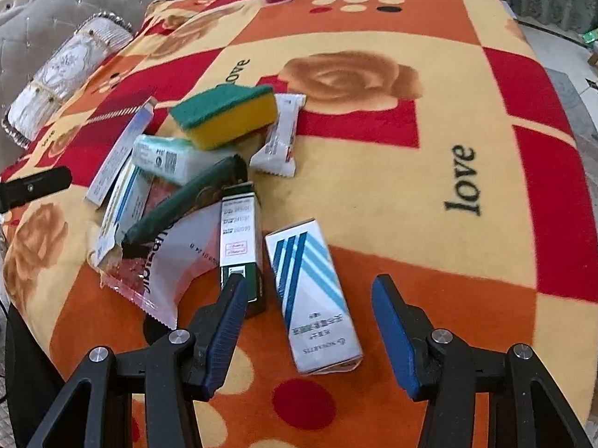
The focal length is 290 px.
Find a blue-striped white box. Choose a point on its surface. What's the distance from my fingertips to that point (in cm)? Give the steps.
Where the fingertips would meet: pixel (307, 288), depth: about 12.9 cm
Blue-striped white box: pixel (321, 334), depth: about 11.4 cm
Ahead = object depth - fingertip depth = 11.4 - 12.9 = -1.5 cm
Right of the fingertips: about 0.6 cm
Down from the fingertips: about 1.7 cm
Straight-line distance = sqrt(ahead^2 + right^2 + down^2) = sqrt((-1.5)^2 + 0.6^2 + 1.7^2) = 2.3 cm
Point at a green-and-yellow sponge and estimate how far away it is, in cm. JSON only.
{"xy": [221, 114], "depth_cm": 17.4}
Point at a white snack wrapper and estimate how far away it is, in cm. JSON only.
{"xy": [275, 158], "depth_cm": 19.5}
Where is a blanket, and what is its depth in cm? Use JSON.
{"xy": [440, 173], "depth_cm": 17.3}
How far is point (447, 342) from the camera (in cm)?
7.1
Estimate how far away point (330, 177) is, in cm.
19.2
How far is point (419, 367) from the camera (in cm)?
6.6
